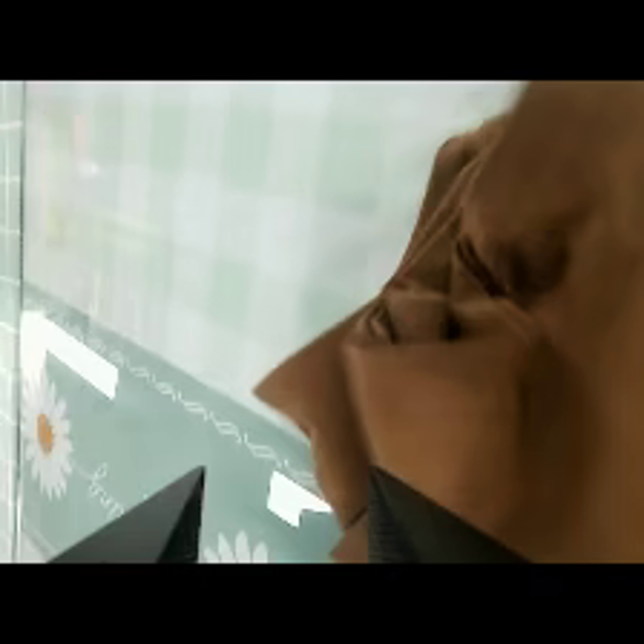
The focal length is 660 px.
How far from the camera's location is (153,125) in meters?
0.418

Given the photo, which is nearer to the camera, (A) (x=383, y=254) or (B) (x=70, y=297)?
(A) (x=383, y=254)

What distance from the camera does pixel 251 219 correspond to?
353 mm

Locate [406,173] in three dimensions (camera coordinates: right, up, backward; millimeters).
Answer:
(52, 75, -270)

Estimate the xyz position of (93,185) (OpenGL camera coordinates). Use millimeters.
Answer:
(-140, 130, -496)

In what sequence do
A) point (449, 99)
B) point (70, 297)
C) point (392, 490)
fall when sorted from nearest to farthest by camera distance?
point (392, 490) → point (449, 99) → point (70, 297)

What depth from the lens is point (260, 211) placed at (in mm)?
347

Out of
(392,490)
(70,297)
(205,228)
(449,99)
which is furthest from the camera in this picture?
(70,297)

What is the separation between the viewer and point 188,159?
1.286ft

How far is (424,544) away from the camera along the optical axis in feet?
0.472

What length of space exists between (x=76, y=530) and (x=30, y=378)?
161 millimetres

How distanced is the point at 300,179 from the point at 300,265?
4.1 centimetres

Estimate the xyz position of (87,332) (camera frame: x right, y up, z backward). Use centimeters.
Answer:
(-15.6, 2.1, -53.7)

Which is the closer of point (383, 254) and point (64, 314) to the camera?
point (383, 254)

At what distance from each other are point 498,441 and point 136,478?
32.6 centimetres

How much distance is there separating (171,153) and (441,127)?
203 mm

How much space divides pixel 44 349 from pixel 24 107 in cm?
21.5

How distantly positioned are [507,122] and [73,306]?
41.1 centimetres

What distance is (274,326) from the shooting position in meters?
0.348

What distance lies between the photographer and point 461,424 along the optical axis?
24.4cm

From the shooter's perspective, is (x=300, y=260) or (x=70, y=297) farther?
(x=70, y=297)

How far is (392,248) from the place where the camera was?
0.919 feet

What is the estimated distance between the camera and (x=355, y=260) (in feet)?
0.977
